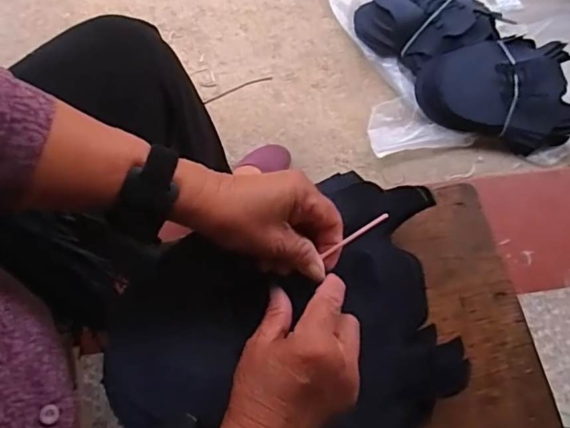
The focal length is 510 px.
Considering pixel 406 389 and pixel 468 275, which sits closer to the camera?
pixel 406 389

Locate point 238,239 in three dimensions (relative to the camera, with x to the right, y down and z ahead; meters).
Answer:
(-0.034, 0.017, 0.360)

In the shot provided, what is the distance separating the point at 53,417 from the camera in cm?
34.0

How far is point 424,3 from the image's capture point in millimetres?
1013

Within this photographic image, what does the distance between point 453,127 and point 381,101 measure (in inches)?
5.73

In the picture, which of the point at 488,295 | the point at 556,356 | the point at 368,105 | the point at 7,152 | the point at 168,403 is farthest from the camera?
the point at 368,105

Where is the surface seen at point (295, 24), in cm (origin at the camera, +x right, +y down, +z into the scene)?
(2.0, -40.7, 108.1)

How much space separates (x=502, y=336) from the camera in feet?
1.565

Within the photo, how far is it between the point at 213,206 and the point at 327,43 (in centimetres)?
81.4

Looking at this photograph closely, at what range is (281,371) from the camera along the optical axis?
0.340 metres

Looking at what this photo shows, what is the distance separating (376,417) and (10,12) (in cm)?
103.7

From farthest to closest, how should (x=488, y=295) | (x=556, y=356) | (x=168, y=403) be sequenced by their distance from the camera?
(x=556, y=356), (x=488, y=295), (x=168, y=403)

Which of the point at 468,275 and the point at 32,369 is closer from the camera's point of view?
the point at 32,369

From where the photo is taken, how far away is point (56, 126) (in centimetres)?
31.6

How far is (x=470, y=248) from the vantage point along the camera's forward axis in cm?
49.3

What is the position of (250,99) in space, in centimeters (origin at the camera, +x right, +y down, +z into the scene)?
(-7.0, -22.5, 99.1)

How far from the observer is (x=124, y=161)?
1.092 ft

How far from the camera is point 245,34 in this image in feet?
3.460

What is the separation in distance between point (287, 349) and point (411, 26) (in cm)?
86.6

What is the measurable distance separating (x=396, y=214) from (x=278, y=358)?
17.7 centimetres

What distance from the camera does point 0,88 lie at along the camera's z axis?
0.298 meters

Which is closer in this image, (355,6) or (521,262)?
(521,262)

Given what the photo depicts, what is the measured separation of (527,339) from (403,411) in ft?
0.444
